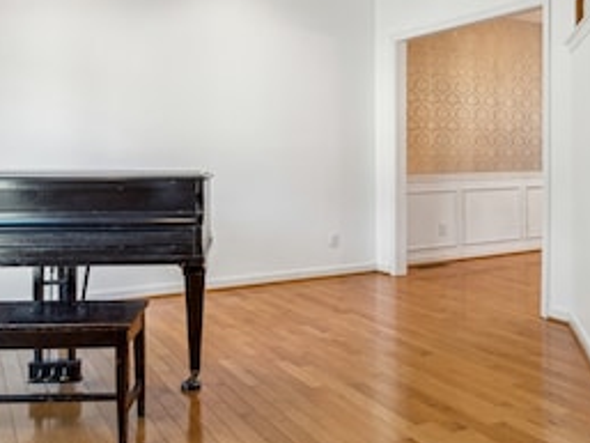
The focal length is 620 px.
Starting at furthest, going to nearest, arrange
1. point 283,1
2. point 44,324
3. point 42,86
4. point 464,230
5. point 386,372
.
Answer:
1. point 464,230
2. point 283,1
3. point 42,86
4. point 386,372
5. point 44,324

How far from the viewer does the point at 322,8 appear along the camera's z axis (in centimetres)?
519

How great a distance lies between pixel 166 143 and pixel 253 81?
2.95 feet

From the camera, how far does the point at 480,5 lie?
4381 mm

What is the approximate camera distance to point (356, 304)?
4493mm

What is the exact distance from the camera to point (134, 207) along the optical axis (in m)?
2.64

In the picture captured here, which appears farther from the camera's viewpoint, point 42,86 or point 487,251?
point 487,251

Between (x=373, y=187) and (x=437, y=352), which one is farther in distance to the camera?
(x=373, y=187)

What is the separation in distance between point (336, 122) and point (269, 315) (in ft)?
6.42

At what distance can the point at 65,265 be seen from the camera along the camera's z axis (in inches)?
98.5

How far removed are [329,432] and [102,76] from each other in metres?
3.01

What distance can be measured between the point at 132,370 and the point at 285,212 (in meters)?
2.35

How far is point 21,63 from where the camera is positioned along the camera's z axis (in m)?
4.05

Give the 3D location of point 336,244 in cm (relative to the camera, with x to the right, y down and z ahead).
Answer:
(36, 17, 544)

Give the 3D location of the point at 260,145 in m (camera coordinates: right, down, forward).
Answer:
(-0.28, -0.64, 5.00)

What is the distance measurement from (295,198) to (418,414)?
2803 mm

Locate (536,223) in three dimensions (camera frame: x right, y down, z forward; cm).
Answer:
(257, -1, 662)

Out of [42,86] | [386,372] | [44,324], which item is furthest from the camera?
[42,86]

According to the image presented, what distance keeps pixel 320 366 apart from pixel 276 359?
247 millimetres

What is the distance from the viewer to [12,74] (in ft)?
13.2

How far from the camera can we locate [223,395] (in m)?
2.84

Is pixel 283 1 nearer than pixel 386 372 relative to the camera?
No

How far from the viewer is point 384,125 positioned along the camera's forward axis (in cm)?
542
